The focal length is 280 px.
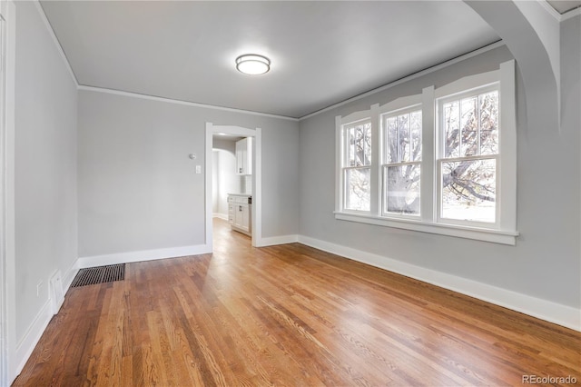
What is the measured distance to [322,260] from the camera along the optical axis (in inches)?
173

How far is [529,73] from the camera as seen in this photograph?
237cm

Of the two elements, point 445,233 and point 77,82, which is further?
point 77,82

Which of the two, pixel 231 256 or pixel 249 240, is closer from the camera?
pixel 231 256

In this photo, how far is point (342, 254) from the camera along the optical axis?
4625 mm

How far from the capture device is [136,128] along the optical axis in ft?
14.0

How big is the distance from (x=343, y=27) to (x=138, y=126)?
338 cm

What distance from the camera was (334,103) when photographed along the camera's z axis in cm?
471

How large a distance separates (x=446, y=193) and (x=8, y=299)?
3.84 meters

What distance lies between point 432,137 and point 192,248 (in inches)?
157

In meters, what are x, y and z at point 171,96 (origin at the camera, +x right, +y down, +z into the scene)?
(-1.87, -1.52, 4.35)

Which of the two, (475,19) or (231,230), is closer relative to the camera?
(475,19)

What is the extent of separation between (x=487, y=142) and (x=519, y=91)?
51 centimetres

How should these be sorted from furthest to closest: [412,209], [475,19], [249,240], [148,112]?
[249,240] → [148,112] → [412,209] → [475,19]

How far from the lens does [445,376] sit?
66.2 inches

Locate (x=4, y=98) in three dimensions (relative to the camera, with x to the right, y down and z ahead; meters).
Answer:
(-1.65, -0.54, 1.59)

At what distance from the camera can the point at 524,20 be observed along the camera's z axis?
6.57 feet

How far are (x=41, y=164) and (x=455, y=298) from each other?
3.98 m

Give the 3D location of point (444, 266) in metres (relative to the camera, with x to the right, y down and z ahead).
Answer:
(1.75, 0.83, 3.15)

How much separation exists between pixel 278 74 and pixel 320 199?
2451 mm

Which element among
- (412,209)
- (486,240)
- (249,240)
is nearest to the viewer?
(486,240)

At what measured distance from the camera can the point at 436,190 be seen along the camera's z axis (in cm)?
327

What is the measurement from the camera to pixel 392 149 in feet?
12.6
